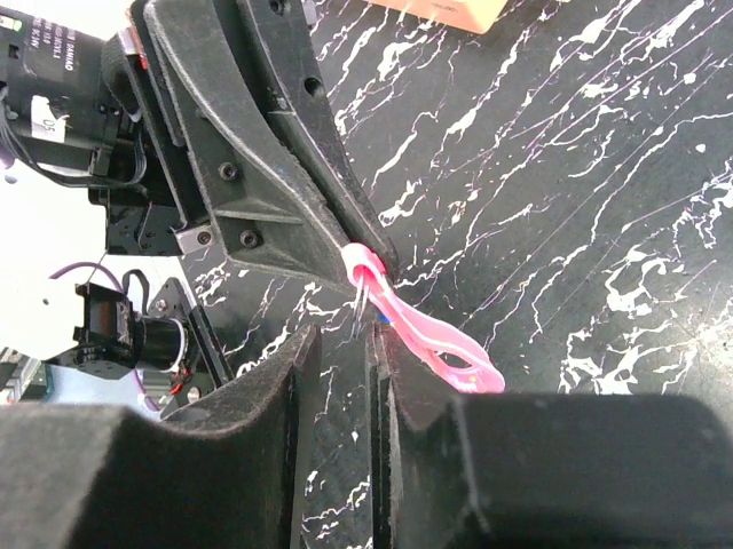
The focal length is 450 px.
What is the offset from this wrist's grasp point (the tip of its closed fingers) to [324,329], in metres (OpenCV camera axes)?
(-0.032, 0.031, 0.271)

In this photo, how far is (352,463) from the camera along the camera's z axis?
369mm

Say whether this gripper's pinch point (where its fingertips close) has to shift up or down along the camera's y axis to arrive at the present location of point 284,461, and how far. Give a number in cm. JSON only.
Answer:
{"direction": "down", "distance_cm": 1.8}

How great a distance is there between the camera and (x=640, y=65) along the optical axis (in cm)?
30.0

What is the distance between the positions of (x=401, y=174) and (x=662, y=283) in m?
0.222

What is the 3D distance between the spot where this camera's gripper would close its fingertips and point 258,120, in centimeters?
7.8

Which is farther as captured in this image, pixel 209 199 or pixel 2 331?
pixel 2 331

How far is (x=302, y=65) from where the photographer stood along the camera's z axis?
16.8cm

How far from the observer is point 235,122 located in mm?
154

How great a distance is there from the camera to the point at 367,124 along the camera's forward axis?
0.444 meters

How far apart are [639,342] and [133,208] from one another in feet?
1.031

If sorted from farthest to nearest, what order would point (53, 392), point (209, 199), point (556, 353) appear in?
point (53, 392) > point (556, 353) > point (209, 199)

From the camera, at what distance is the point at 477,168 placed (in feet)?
1.177

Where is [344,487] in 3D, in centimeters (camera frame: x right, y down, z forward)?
(-1.9, 17.2, 36.9)

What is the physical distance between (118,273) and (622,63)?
689 millimetres

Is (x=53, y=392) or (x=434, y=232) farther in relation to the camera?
(x=53, y=392)

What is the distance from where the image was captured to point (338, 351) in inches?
15.89

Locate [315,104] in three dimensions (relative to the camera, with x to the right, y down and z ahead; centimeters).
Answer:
(-1.9, -6.4, 16.6)

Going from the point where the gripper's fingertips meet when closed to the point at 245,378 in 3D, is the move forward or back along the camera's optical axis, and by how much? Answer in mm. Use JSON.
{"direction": "back", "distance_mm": 56}

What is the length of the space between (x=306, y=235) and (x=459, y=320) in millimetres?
204

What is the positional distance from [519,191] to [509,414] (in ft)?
1.064

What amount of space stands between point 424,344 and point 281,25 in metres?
0.127

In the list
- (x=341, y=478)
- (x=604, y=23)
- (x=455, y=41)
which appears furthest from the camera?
(x=455, y=41)

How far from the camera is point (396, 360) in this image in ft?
0.342

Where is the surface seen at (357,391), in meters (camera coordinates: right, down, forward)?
(-0.008, 0.096, 0.382)

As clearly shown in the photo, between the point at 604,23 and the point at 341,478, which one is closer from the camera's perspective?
the point at 604,23

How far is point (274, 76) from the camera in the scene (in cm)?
16.3
